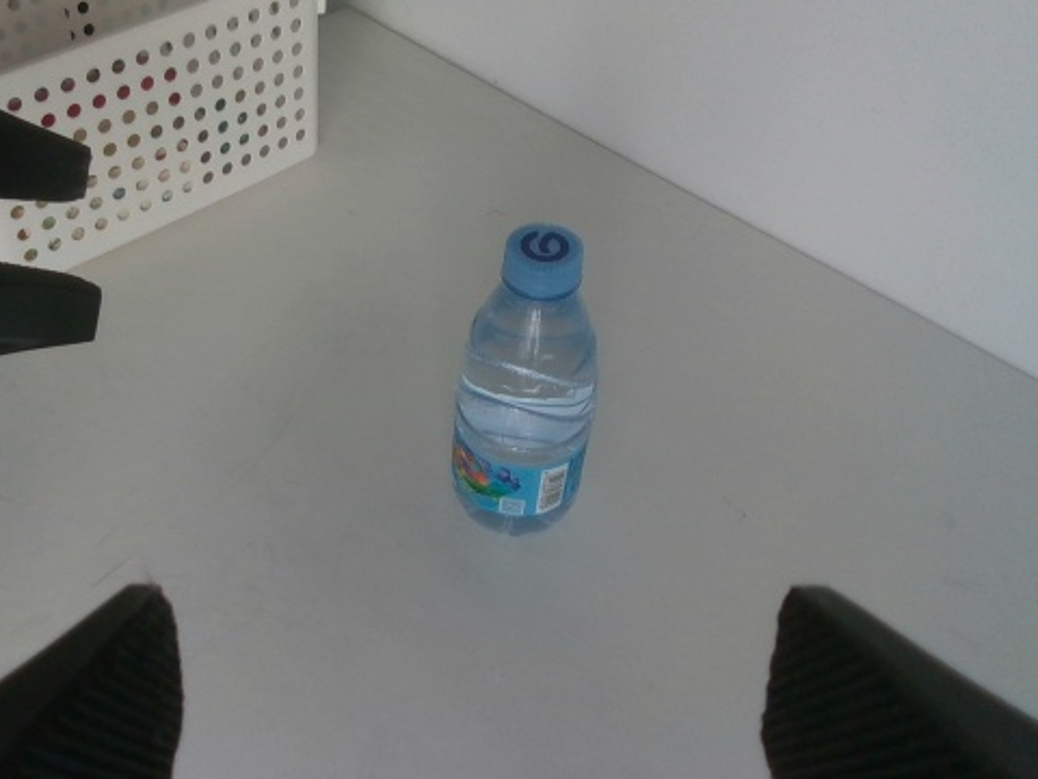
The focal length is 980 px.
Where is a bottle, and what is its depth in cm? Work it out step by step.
Location: (526, 388)
Edge pixels: (460, 374), (596, 384)
Apparent span = √((596 − 460)² + (384 − 374)²) = 136 px
True span ≈ 5.9 cm
Depth = focal length × true span / apparent span = 980 × 5.9 / 136 = 42.5 cm
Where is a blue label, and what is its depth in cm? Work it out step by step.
Location: (517, 490)
Edge pixels: (455, 473), (575, 485)
Apparent span = √((575 − 455)² + (485 − 473)²) = 121 px
True span ≈ 5.7 cm
Depth = focal length × true span / apparent span = 980 × 5.7 / 121 = 46.2 cm
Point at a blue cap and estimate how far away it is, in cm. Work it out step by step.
Location: (541, 271)
Edge pixels: (505, 258), (581, 265)
Apparent span = √((581 − 505)² + (265 − 258)²) = 76 px
True span ≈ 2.9 cm
Depth = focal length × true span / apparent span = 980 × 2.9 / 76 = 37.4 cm
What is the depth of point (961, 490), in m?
0.518
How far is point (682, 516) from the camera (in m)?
0.503
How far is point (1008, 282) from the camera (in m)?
0.568
